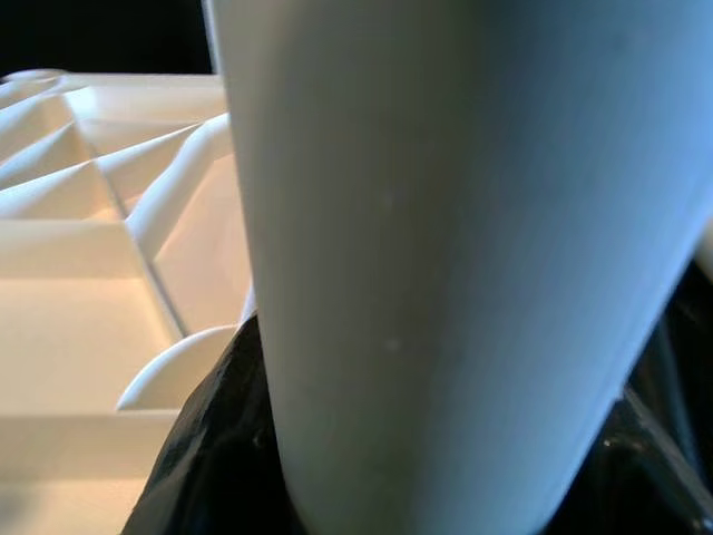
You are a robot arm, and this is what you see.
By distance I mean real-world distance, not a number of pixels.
Between the point at column 526, row 513 and the point at column 658, row 59, the distance is fifty-four millimetres.
The point at column 658, row 59 appears at a camera distance of forty-two millimetres.
The estimated depth of the point at column 526, row 513 from the camera is fifty-seven millimetres.
The point at column 651, row 67 is at a depth of forty-two millimetres.
